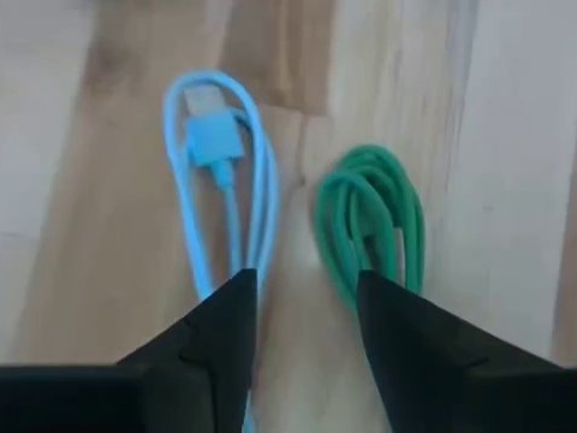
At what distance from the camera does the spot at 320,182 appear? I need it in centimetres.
approx. 13 centimetres

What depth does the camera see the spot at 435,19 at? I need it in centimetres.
approx. 14 centimetres

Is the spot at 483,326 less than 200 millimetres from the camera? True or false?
true

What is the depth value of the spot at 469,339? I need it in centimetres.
approx. 7 centimetres

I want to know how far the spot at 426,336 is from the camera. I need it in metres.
approx. 0.07 metres

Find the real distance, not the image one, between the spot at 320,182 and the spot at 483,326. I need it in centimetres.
approx. 7 centimetres

